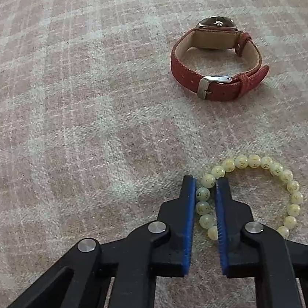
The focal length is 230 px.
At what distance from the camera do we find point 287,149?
12.3 cm

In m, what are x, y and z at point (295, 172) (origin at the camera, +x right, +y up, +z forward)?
(0.085, -0.014, 0.119)

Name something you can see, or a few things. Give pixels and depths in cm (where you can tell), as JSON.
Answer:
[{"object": "red leather watch", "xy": [217, 67], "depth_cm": 14.3}, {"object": "yellow bead bracelet", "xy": [276, 184]}]

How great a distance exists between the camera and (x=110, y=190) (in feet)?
0.403

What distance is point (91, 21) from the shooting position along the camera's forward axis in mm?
162

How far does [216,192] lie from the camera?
10.7cm

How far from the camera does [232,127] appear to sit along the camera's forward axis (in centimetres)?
13.0

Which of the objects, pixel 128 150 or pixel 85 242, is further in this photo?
pixel 128 150

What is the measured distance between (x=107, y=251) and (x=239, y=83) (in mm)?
110

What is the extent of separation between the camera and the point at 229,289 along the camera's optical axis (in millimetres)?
104

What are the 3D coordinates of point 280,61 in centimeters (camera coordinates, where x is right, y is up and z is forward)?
(9.5, 7.1, 14.3)

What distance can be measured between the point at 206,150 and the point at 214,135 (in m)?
0.010

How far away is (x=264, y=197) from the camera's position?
116 millimetres

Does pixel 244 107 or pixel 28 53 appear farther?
pixel 28 53

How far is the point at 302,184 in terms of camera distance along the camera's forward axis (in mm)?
117

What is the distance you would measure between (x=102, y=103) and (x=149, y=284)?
10.9cm

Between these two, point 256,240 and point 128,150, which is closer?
point 256,240

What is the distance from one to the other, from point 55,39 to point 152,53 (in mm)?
87
